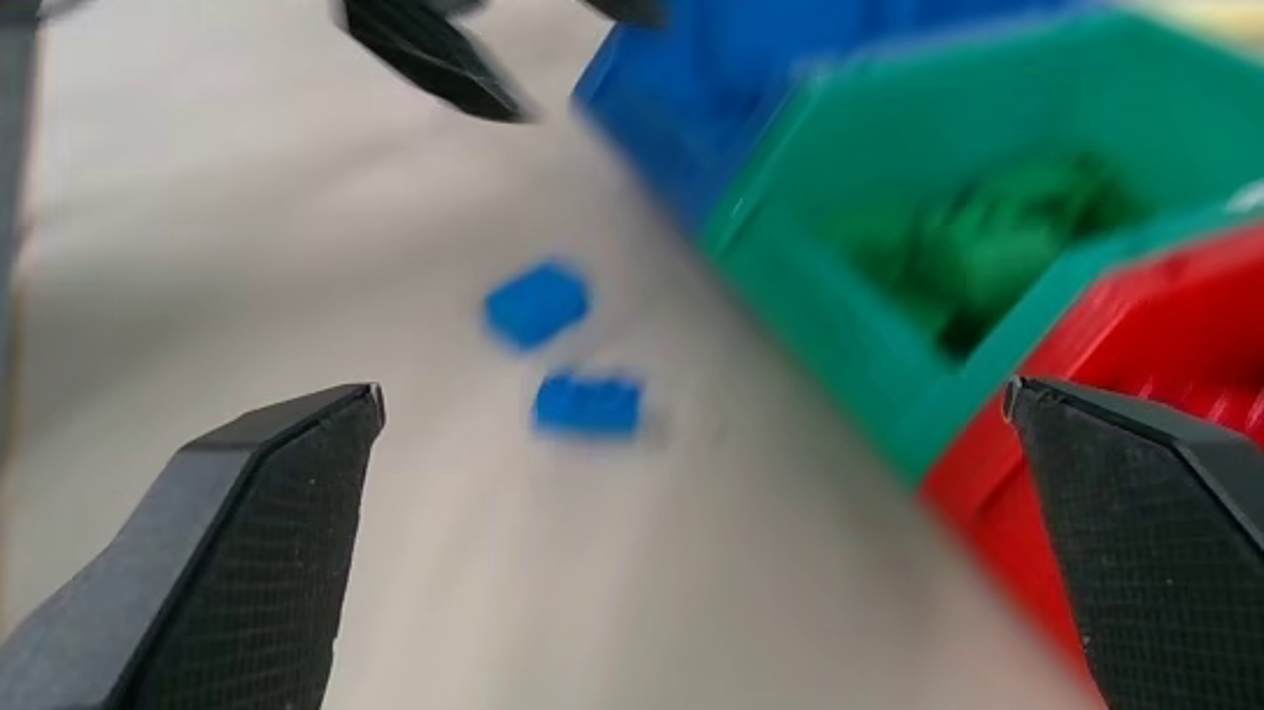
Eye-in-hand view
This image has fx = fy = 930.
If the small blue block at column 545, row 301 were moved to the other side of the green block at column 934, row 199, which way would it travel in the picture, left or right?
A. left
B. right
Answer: B
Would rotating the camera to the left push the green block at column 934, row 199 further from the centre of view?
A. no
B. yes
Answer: B
